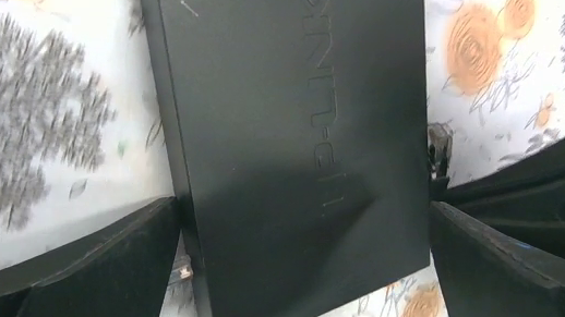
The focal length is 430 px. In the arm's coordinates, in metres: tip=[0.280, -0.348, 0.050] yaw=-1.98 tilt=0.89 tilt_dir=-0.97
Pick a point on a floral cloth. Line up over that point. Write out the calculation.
Floral cloth: pixel (536, 11)
Going straight down, the gripper lands at: (302, 210)
Error right in the image ≈ 0.164 m
Error up in the image ≈ 0.086 m
Image right, in the arm's axes = (cos(yaw), sin(yaw)) = (cos(-1.98), sin(-1.98)) = (-0.398, -0.917)
Image up, in the arm's axes = (-sin(yaw), cos(yaw)) = (0.917, -0.398)
Move = error right · image right + error up · image up = 0.164 · (-0.398, -0.917) + 0.086 · (0.917, -0.398) = (0.014, -0.185) m
Target = tip + move = (0.280, -0.348) + (0.014, -0.185) = (0.294, -0.533) m
Length of the move = √(0.014² + (-0.185)²) = 0.186 m
Lined up before moving (within 0.02 m)? 0.186 ≥ 0.02, so no
